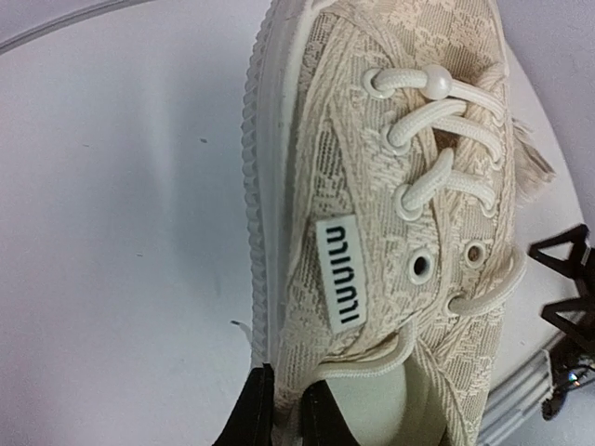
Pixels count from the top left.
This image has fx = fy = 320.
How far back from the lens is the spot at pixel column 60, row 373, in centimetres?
Close to 25.8 cm.
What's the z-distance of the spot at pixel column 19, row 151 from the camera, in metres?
0.294 m.
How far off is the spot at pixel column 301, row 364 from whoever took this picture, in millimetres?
Roughly 74 mm.
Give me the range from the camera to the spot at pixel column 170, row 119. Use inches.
It's roughly 13.4 in from the lens.
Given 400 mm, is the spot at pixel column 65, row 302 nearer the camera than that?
Yes
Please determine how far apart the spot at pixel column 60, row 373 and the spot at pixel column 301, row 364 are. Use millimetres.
That's roughly 344 mm.
